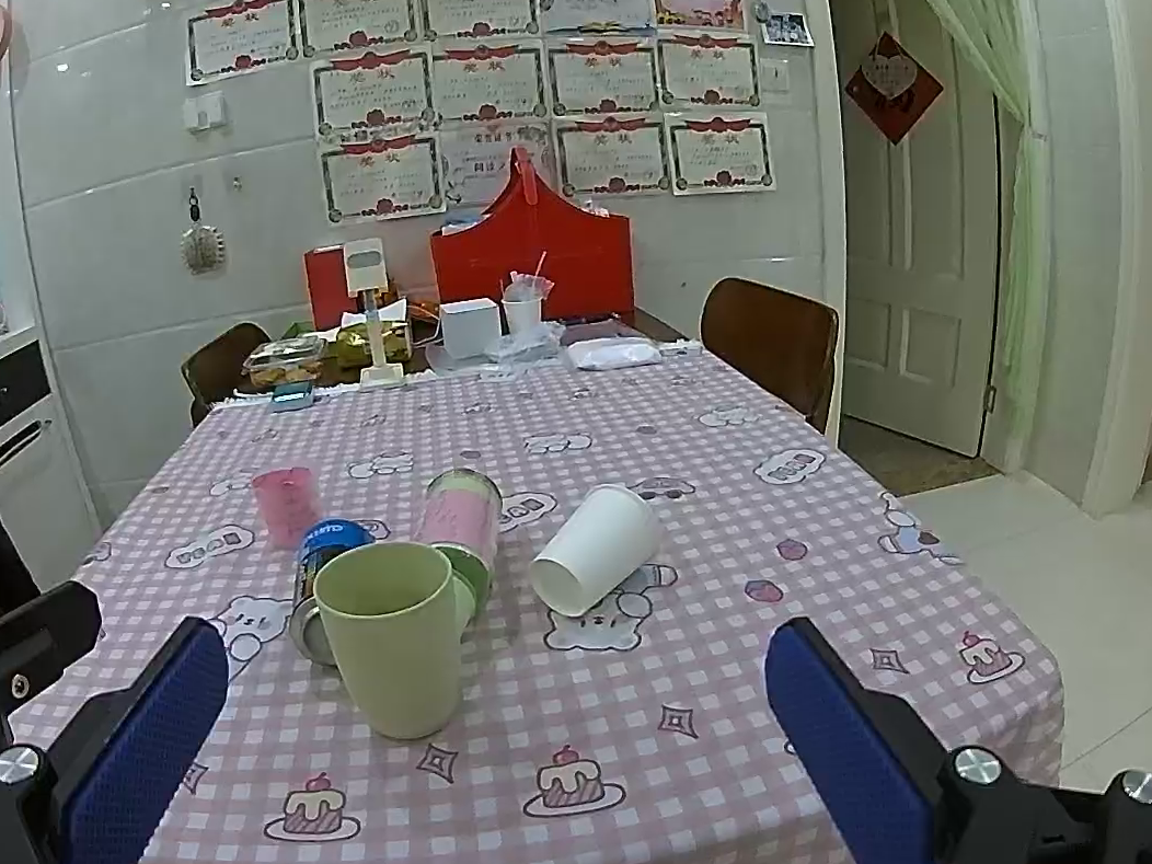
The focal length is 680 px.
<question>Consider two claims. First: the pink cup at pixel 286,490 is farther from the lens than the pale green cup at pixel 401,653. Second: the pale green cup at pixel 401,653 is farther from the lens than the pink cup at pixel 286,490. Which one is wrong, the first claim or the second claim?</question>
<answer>the second claim</answer>
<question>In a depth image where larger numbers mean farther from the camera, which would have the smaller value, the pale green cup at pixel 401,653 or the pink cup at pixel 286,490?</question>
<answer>the pale green cup</answer>
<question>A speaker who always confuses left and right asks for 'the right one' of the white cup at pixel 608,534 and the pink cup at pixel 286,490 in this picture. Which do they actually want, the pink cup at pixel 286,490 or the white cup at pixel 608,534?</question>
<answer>the pink cup</answer>
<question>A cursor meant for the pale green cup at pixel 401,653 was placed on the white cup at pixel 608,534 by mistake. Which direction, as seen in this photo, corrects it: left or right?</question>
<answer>left</answer>
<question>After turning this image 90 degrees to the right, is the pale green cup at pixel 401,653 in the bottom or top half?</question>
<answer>top</answer>
